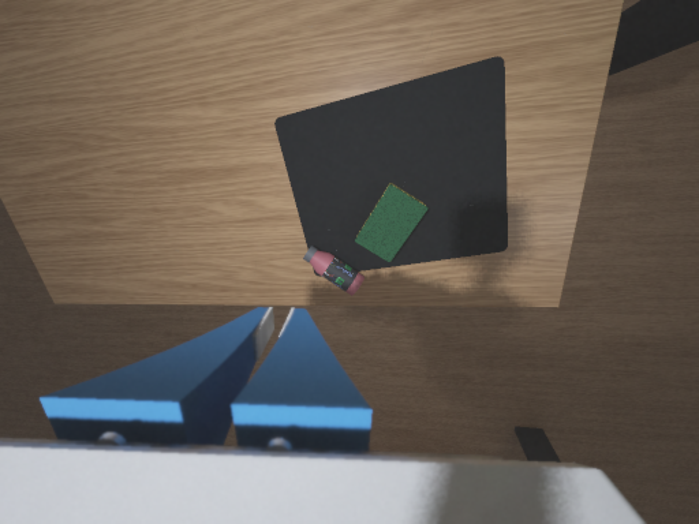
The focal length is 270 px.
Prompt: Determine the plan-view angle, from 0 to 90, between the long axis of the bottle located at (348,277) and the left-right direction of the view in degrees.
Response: 33°

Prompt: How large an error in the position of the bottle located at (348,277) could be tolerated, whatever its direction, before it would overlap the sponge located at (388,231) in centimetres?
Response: 5.1 cm

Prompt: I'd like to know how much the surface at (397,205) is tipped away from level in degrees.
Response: 0°

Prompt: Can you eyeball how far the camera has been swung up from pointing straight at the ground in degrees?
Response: 22°

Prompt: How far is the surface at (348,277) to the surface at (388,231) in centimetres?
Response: 10.8 cm

